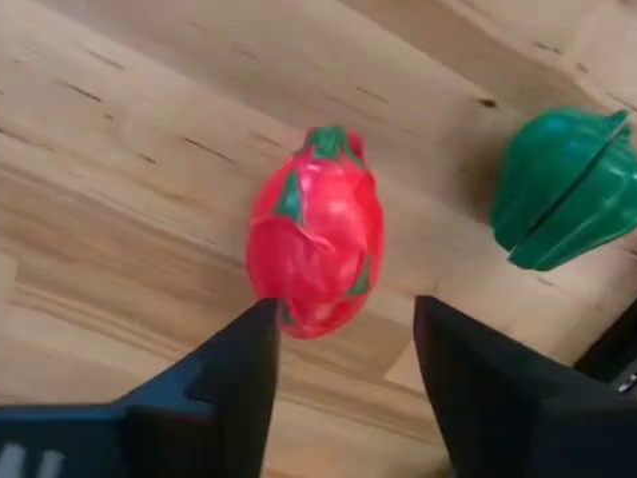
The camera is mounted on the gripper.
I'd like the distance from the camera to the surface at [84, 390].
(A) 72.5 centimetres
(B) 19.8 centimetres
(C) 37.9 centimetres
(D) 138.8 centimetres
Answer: (B) 19.8 centimetres
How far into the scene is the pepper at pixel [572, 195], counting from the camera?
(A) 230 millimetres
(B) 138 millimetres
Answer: (B) 138 millimetres
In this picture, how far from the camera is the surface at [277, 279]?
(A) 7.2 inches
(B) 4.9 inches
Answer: (B) 4.9 inches
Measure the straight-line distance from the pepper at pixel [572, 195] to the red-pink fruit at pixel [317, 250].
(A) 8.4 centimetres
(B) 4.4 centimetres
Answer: (A) 8.4 centimetres
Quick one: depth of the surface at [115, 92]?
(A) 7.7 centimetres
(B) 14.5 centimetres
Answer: (B) 14.5 centimetres
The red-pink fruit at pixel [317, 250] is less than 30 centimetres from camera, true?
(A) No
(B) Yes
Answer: (B) Yes
